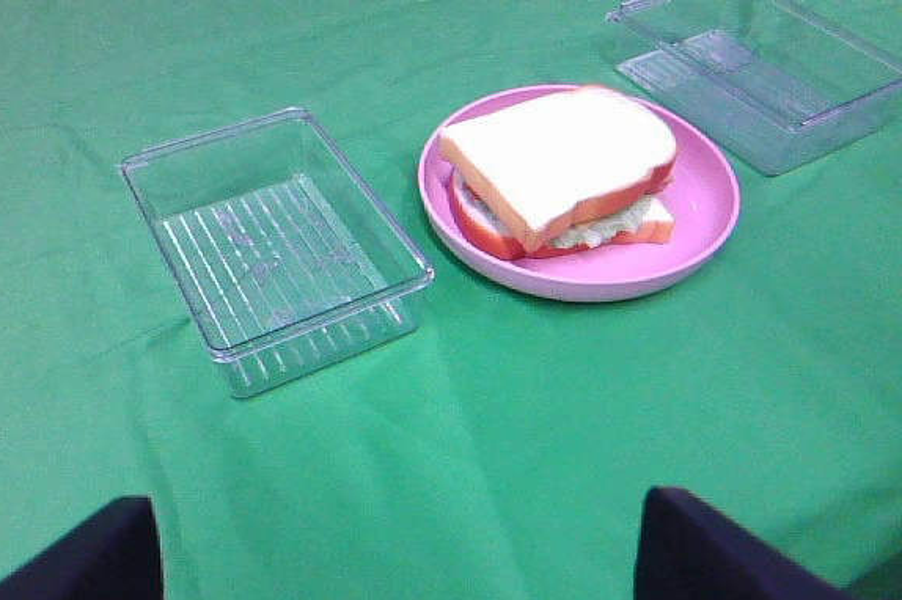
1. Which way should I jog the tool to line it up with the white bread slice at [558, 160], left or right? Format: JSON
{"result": "right"}
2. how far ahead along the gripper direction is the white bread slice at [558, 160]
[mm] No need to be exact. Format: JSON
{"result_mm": 405}
